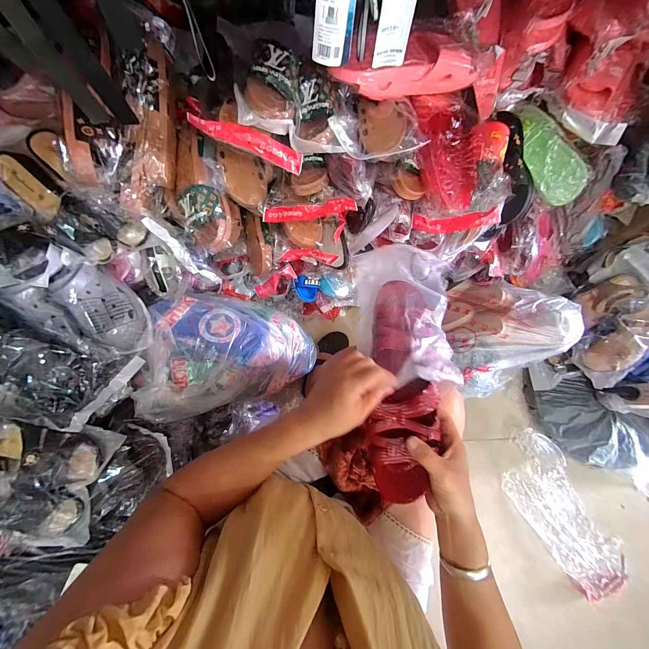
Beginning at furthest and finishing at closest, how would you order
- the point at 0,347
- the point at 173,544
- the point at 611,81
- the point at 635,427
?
the point at 635,427, the point at 611,81, the point at 0,347, the point at 173,544

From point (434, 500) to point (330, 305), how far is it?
0.655 metres

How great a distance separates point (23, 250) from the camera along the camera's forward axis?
0.523 meters

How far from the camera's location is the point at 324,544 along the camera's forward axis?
0.279m

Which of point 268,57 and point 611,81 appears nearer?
point 268,57

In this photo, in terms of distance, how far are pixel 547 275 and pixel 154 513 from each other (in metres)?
1.072

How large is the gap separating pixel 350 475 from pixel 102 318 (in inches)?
22.38

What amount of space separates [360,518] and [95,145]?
0.722 metres

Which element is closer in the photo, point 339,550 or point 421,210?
point 339,550

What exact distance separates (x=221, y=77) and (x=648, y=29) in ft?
2.987

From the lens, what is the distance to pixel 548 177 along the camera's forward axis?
719 millimetres

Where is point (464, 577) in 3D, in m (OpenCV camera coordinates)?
(0.163, 0.296, 0.327)

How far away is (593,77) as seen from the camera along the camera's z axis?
63.9 centimetres

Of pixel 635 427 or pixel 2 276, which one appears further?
pixel 635 427

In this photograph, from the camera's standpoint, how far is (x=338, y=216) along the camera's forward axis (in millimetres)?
667

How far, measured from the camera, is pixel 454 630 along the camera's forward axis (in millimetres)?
320

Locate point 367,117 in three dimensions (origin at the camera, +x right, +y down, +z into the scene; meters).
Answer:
(0.086, -0.412, 0.556)

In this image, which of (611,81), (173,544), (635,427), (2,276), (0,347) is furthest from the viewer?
(635,427)

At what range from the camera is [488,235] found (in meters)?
0.719

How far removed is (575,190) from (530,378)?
546 millimetres

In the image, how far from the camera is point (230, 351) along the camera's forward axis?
0.618 meters

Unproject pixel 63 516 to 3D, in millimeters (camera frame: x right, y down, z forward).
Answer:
(-461, 338, 493)

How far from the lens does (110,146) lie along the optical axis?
46.1 centimetres
